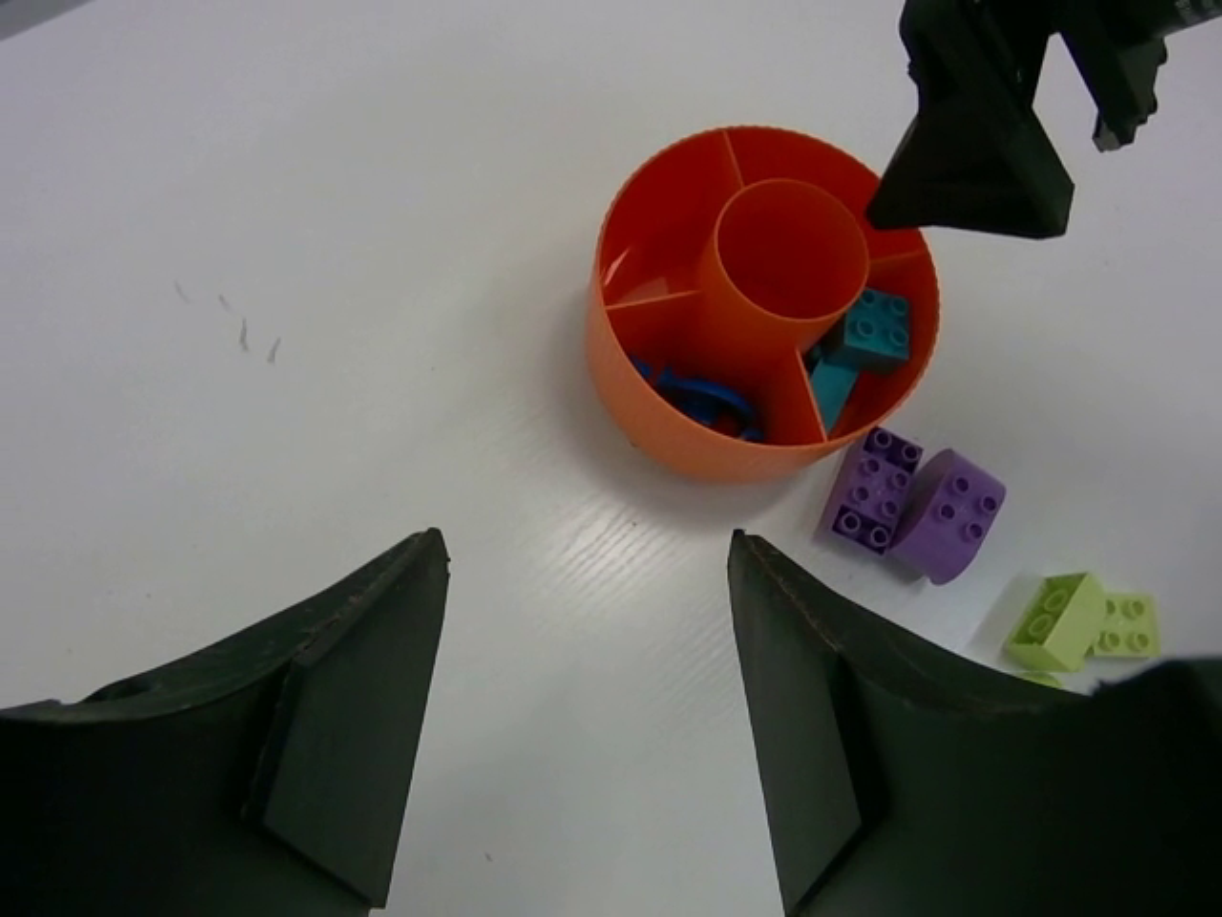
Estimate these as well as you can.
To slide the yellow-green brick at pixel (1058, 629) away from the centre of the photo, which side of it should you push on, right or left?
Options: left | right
left
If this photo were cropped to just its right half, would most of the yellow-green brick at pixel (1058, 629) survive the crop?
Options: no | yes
yes
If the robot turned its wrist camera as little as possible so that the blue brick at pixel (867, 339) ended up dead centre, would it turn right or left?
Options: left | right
right
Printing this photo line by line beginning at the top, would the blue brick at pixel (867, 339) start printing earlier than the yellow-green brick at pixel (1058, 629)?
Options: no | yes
yes
